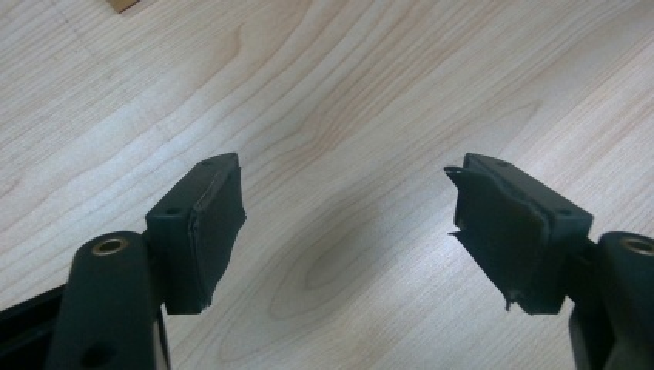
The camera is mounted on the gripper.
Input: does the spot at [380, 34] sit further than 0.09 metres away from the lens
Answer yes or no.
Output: yes
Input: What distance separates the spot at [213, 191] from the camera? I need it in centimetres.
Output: Roughly 8.5 centimetres.
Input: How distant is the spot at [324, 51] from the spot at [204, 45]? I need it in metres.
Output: They're about 0.064 metres apart.
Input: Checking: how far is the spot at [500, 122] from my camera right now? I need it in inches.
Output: Around 6.8 inches.
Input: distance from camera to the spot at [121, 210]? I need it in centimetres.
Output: The depth is 16.1 centimetres.
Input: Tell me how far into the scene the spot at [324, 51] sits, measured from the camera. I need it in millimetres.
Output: Depth: 178 millimetres.
